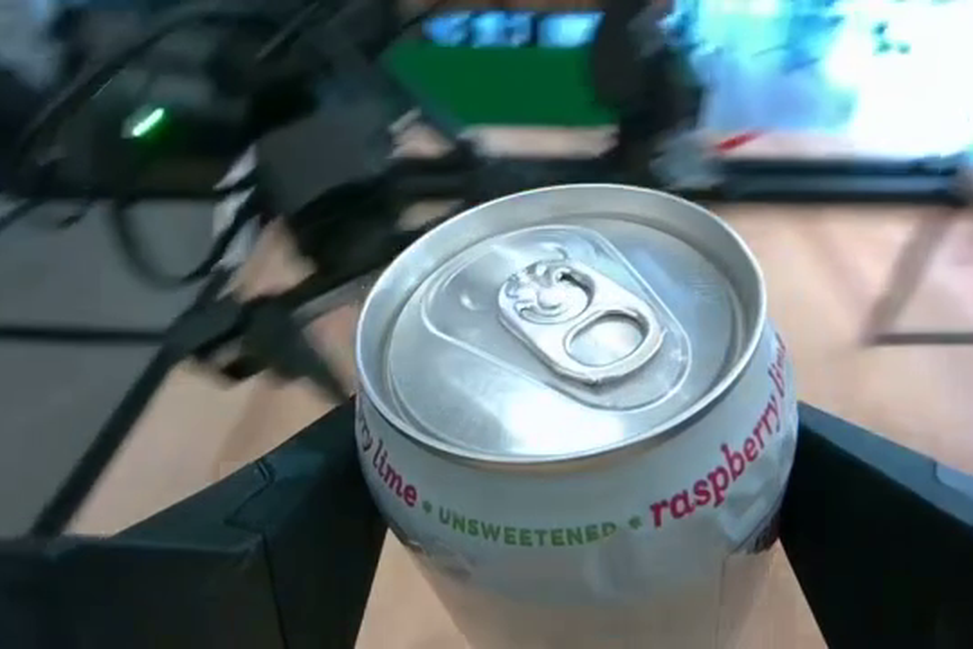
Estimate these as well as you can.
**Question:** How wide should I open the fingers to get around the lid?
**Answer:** 5.2 cm.

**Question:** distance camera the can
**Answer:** 7.3 cm.

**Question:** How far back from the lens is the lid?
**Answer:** 7.9 cm.

